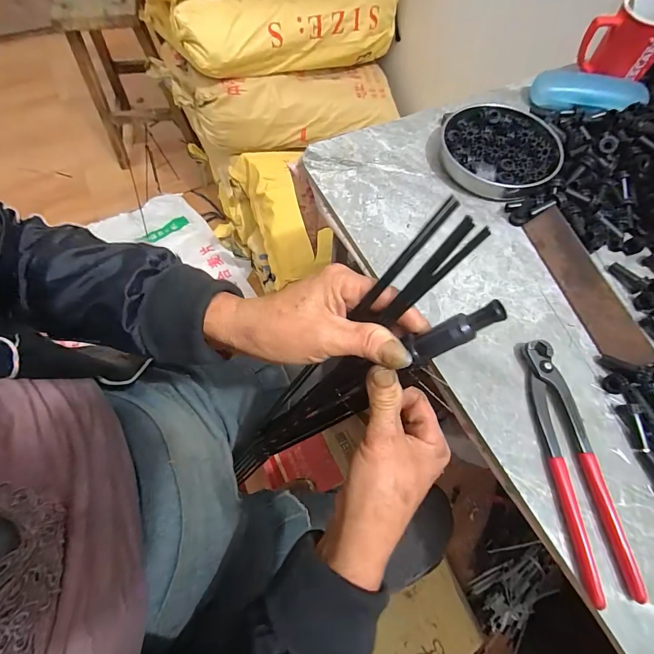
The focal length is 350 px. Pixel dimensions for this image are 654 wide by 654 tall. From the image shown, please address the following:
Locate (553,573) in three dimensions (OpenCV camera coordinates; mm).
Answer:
(569, 620, 839)

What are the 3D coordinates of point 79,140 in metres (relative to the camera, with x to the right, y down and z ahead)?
(-1.391, -1.049, 2.020)

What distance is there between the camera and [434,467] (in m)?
0.230

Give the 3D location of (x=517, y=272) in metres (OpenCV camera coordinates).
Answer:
(0.205, -0.058, 0.367)

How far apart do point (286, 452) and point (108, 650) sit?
0.849 meters

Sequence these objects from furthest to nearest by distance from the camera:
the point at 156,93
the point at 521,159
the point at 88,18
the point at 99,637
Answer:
the point at 156,93, the point at 88,18, the point at 521,159, the point at 99,637

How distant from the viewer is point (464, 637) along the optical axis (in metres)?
0.820

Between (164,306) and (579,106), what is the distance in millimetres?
596

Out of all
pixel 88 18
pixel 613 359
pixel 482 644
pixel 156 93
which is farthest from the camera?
pixel 156 93

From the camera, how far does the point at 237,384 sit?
0.501 metres

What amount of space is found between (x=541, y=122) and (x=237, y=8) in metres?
0.775

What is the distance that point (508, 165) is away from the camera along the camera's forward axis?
0.427m

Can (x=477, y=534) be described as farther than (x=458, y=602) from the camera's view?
Yes

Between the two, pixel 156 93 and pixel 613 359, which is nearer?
pixel 613 359

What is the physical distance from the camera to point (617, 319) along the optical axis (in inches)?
12.57

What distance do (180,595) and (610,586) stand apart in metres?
0.331

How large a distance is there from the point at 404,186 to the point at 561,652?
927 mm

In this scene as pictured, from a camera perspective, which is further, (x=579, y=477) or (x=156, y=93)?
(x=156, y=93)

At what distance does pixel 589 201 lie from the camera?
381mm

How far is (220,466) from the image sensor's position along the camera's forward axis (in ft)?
1.328

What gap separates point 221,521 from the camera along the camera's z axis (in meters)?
0.346

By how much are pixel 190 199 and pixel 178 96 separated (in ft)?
1.785

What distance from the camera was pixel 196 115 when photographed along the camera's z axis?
40.28 inches
